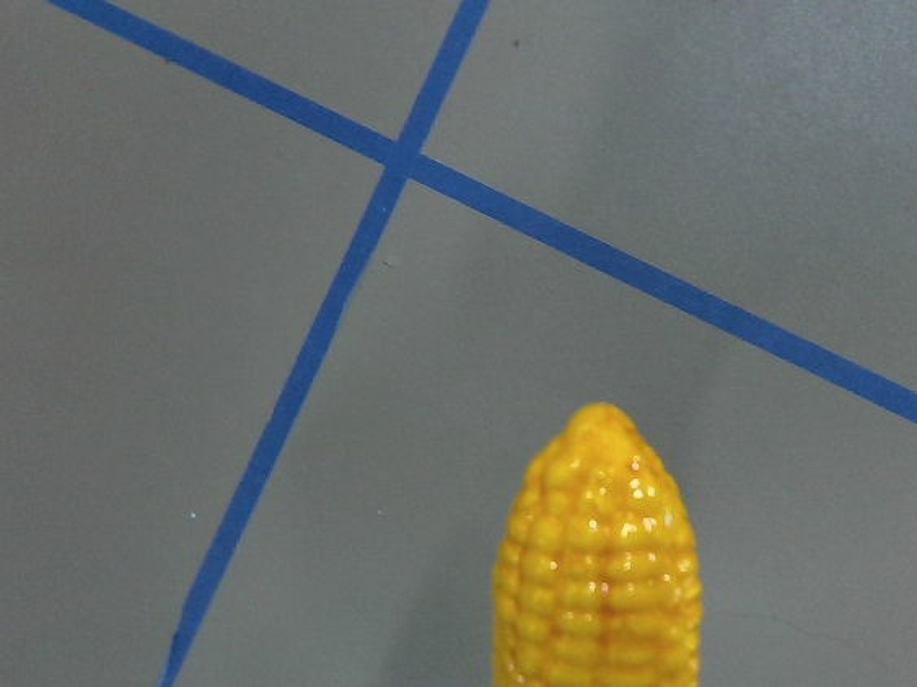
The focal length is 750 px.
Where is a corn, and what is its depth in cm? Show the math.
Location: (595, 581)
Endpoints: (494, 592), (701, 592)
Span in the image = 701 - 494 = 207 px
True span: about 4.1 cm
Distance = focal length * true span / span in the image = 750 * 4.1 / 207 = 14.9 cm
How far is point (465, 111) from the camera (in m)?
0.29
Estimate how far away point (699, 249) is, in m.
0.28
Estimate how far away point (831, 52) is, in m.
0.27
